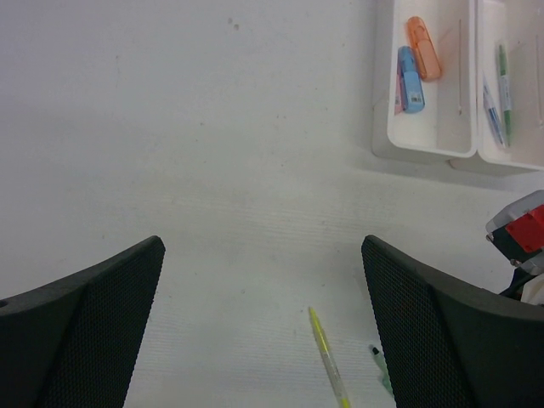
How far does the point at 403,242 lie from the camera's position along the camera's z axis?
1.228 ft

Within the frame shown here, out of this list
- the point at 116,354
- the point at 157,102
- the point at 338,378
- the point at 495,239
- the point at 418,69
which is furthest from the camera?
the point at 418,69

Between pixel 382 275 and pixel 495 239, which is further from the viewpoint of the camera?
pixel 495 239

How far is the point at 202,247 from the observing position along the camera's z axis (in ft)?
1.137

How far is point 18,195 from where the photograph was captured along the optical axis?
33.3cm

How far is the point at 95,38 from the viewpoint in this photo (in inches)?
14.67

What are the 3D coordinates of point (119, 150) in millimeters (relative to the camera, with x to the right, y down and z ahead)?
(-169, -60, 354)

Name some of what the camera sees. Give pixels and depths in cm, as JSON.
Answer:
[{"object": "yellow pen", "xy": [327, 361], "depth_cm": 34.0}]

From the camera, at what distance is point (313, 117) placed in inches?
15.28

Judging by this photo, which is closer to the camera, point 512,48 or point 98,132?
point 98,132

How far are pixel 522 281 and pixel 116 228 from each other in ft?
1.153

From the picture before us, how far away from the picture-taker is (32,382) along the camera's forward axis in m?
0.072

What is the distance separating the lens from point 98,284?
3.81 inches

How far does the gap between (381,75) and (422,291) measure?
33.9cm

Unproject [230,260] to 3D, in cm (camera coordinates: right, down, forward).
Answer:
(-4.9, 5.6, 34.8)

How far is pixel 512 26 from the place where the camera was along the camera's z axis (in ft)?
1.415

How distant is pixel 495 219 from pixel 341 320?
199mm

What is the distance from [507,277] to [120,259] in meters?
0.425
